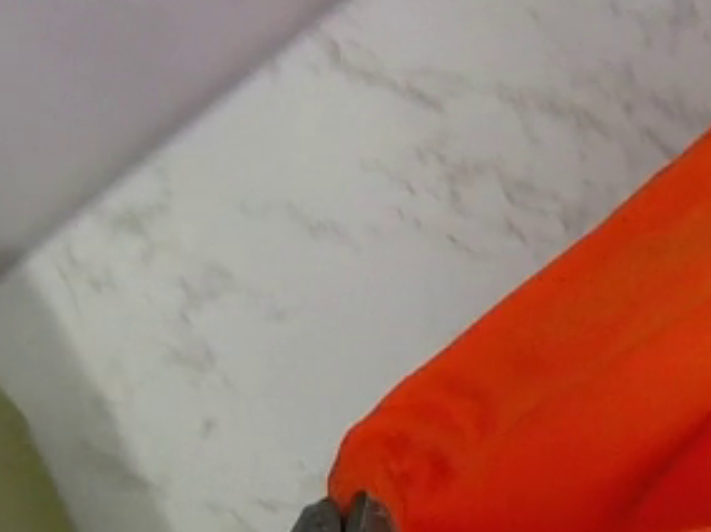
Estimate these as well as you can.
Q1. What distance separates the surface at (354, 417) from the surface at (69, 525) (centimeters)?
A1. 17.5cm

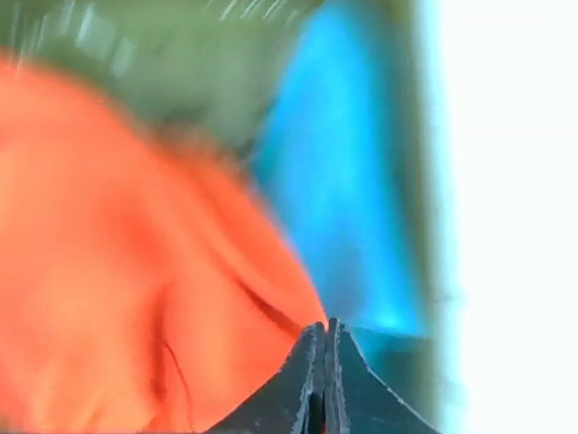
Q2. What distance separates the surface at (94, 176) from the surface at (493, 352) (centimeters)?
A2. 26.9cm

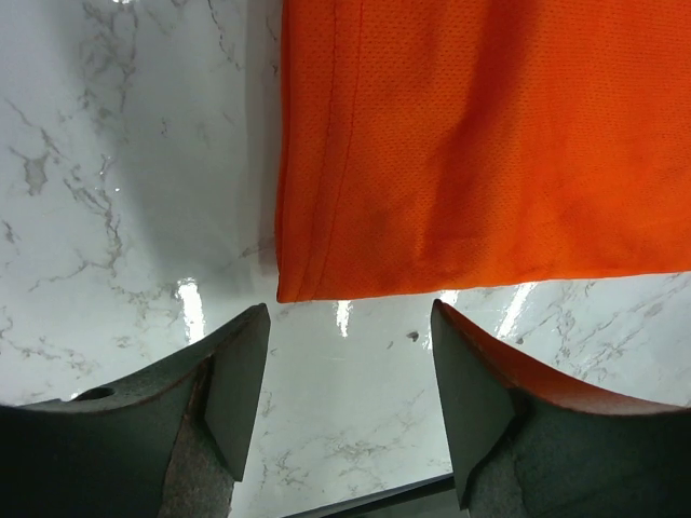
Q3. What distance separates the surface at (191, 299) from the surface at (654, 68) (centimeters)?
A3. 17.7cm

